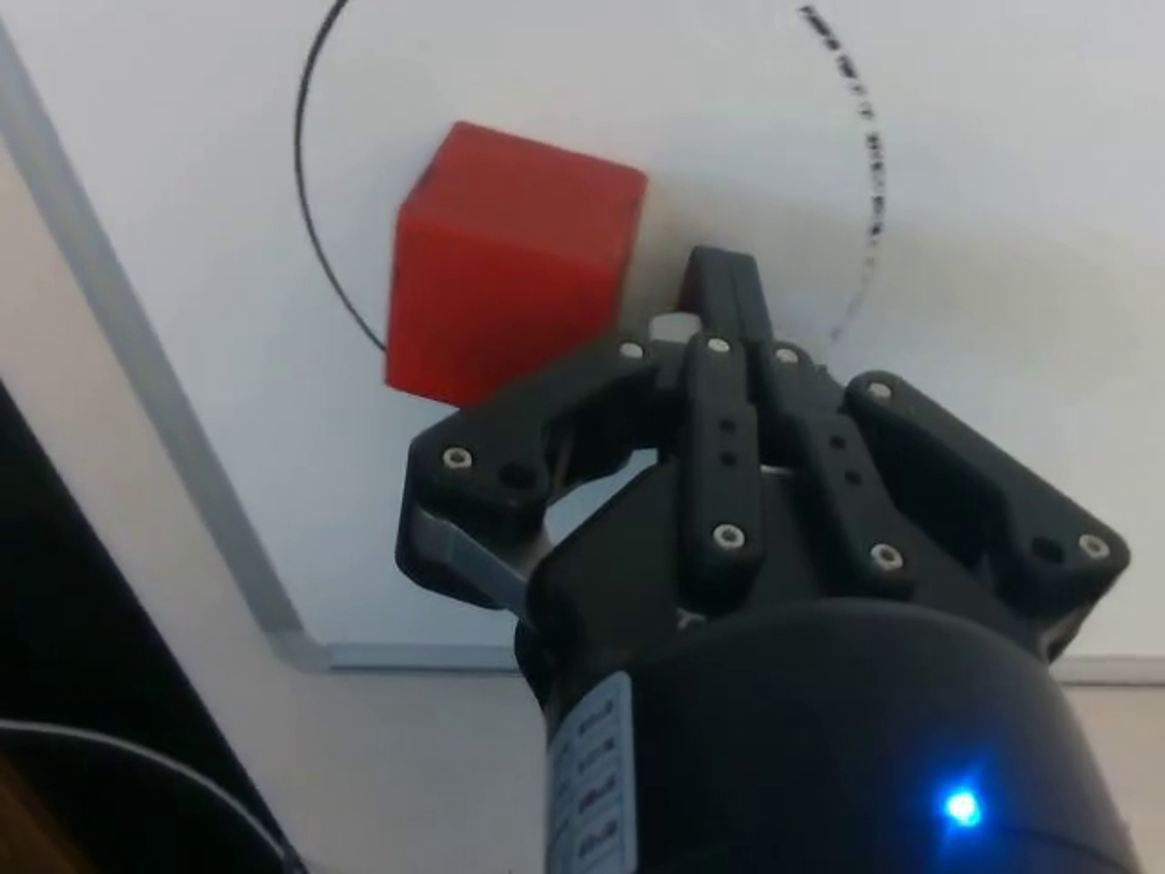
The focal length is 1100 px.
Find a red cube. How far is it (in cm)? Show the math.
Location: (516, 228)
Edge pixels: (396, 246), (617, 305)
Size in the image = √((617 - 396)² + (305 - 246)²) = 229 px
Real size ≈ 4.8 cm
Distance from the camera = focal length · real size / size in the image = 1100 · 4.8 / 229 = 23.1 cm
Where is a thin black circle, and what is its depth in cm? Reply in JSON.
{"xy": [324, 35], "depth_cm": 26.7}
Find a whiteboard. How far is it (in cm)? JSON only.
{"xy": [1009, 295], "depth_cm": 27.7}
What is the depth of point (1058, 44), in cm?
23.7
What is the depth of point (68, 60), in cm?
28.4
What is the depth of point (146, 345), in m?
0.344
